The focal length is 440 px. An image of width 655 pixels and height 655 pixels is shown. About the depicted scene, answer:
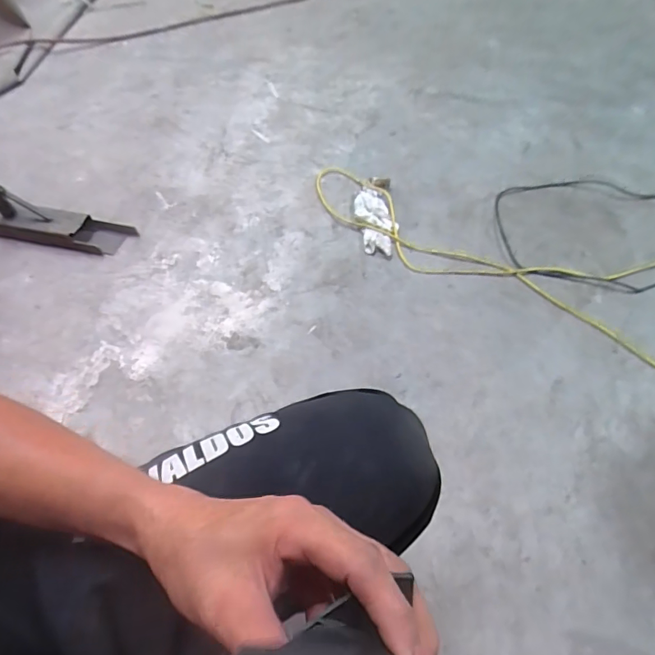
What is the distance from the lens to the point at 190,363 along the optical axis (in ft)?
2.803

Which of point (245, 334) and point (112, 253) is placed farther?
point (112, 253)

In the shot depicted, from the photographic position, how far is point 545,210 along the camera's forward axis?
0.972m

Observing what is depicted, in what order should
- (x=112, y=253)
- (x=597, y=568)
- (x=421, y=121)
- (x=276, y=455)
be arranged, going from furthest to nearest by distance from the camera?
(x=421, y=121), (x=112, y=253), (x=597, y=568), (x=276, y=455)

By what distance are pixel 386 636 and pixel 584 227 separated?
1001mm

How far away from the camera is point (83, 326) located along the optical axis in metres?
0.927

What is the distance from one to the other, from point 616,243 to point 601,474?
51.5 centimetres

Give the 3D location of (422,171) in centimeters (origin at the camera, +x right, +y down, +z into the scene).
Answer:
(23.3, -38.2, 107.3)

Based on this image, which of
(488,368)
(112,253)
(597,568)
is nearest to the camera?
(597,568)

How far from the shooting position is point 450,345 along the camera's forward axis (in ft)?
2.762

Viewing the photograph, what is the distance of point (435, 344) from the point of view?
0.848 meters

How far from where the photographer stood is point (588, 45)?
1.248m

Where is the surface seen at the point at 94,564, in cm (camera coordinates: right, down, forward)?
(-16.7, 17.0, 31.3)

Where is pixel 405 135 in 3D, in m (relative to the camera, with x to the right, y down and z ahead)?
(0.201, -0.497, 1.132)

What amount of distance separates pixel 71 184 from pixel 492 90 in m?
1.158

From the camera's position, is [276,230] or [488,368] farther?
[276,230]

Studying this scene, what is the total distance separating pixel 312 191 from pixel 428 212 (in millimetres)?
285

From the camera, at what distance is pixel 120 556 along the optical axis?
1.034 feet

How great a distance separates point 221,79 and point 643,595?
1507 mm

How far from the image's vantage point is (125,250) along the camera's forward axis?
101.8 cm

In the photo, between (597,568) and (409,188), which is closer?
(597,568)

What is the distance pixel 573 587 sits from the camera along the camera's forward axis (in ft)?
2.052

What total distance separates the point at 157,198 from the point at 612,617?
120.1cm
